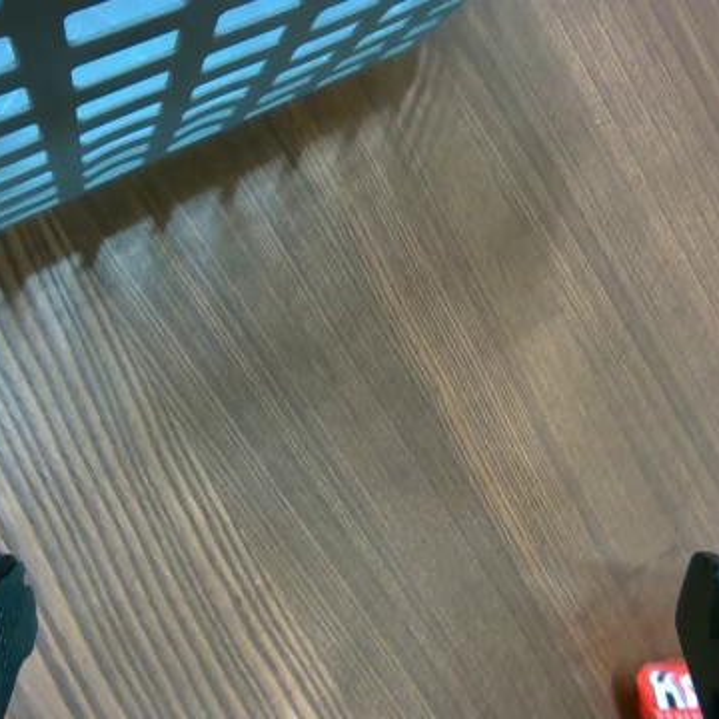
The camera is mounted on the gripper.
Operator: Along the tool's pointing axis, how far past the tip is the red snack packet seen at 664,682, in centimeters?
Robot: approximately 17.4 cm
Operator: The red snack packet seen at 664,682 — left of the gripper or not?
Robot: no
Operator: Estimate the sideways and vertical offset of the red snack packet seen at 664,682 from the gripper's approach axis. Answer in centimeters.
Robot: 17.2 cm to the right; 24.8 cm down
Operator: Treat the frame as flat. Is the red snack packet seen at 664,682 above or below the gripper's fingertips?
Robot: below
